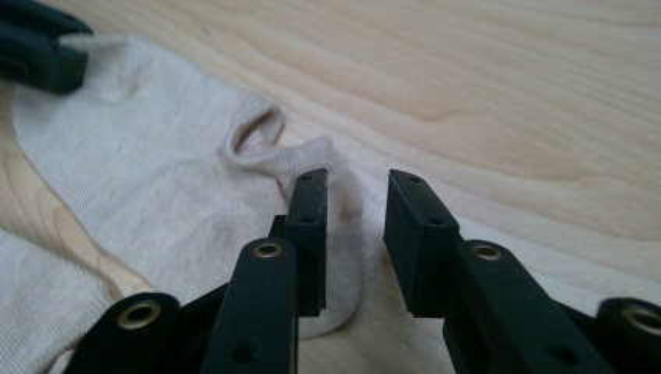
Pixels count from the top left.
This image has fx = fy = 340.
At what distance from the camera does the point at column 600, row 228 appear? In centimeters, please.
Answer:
11.2 cm.
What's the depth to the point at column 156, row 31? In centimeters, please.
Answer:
18.4 cm.
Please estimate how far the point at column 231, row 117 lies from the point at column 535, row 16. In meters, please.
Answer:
0.155 m.
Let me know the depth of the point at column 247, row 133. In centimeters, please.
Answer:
13.0 cm.
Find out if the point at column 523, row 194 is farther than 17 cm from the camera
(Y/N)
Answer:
N.
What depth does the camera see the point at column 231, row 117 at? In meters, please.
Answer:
0.137 m.
